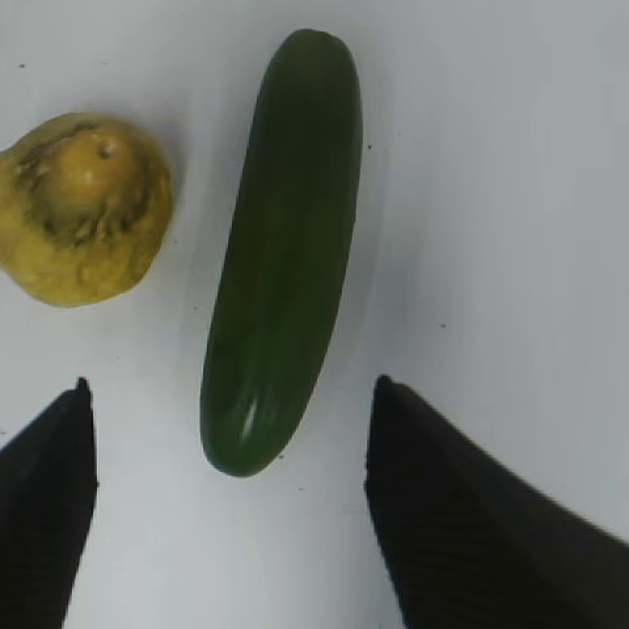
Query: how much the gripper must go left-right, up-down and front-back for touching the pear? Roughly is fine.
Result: Left 0.05 meters, up 0.01 meters, forward 0.10 meters
